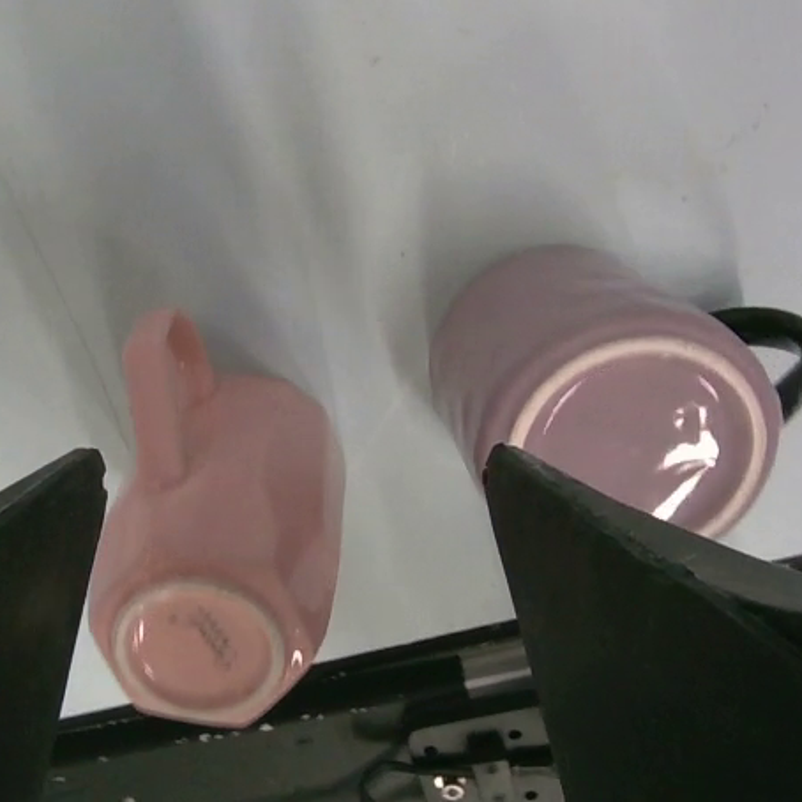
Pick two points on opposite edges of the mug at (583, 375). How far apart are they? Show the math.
Physical size ≈ 11.3 cm
Edges: (433, 337), (779, 425)
Size in pixels = √((779 - 433)² + (425 - 337)²) = 357 px
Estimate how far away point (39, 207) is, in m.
0.257
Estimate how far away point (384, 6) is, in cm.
22.8
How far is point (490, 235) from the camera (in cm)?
25.2
